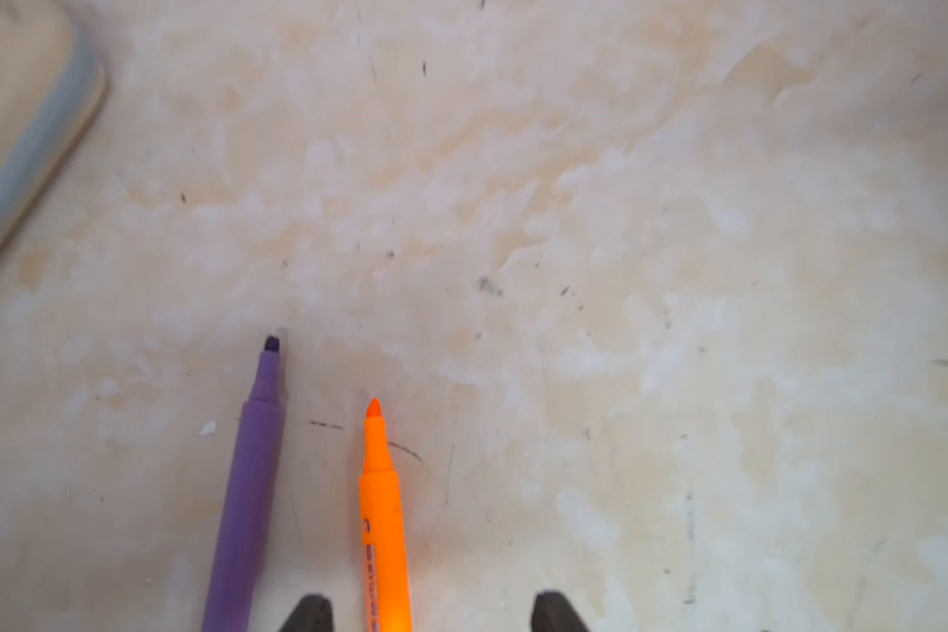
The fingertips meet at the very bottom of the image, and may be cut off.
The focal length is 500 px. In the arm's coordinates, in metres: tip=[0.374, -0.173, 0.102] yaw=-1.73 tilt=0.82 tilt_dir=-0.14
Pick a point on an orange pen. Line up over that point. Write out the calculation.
Orange pen: pixel (384, 528)
Spot straight below the gripper: (436, 581)
Gap right in the picture ≈ -0.018 m
Gap up in the picture ≈ 0.017 m
Picture right, in the arm's axes = (cos(yaw), sin(yaw)) = (cos(-1.73), sin(-1.73)) = (-0.159, -0.987)
Picture up, in the arm's axes = (-sin(yaw), cos(yaw)) = (0.987, -0.159)
Move = gap right × picture right + gap up × picture up = -0.018 × (-0.159, -0.987) + 0.017 × (0.987, -0.159) = (0.020, 0.015) m
Goal = tip + move = (0.374, -0.173) + (0.020, 0.015) = (0.394, -0.158) m
Distance to move = √(0.020² + 0.015²) = 0.025 m
Lined up before moving (within 0.02 m)? 0.025 ≥ 0.02, so no
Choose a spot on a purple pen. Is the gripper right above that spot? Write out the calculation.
Purple pen: pixel (261, 415)
Spot straight below the gripper: (436, 581)
Gap right in the picture ≈ -0.064 m
Gap up in the picture ≈ 0.054 m
Picture right, in the arm's axes = (cos(yaw), sin(yaw)) = (cos(-1.73), sin(-1.73)) = (-0.159, -0.987)
Picture up, in the arm's axes = (-sin(yaw), cos(yaw)) = (0.987, -0.159)
Move = gap right × picture right + gap up × picture up = -0.064 × (-0.159, -0.987) + 0.054 × (0.987, -0.159) = (0.063, 0.055) m
Goal = tip + move = (0.374, -0.173) + (0.063, 0.055) = (0.437, -0.118) m
Distance to move = √(0.063² + 0.055²) = 0.084 m
Lined up (within 0.02 m)? 0.084 ≥ 0.02, so no
